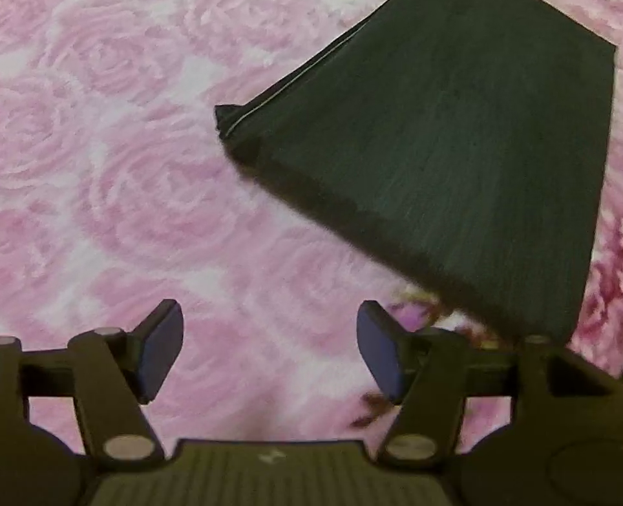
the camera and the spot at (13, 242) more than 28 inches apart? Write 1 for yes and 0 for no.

0

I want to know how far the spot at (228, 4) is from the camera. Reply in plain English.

15.5 inches from the camera.

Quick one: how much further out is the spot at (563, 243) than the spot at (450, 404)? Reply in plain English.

About 10.7 inches further away.

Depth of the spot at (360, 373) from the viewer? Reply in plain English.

I'd say 11.9 inches.

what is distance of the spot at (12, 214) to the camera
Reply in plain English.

Roughly 12.0 inches.

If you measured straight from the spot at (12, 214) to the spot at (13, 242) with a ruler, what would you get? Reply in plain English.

I'd say 0.9 inches.

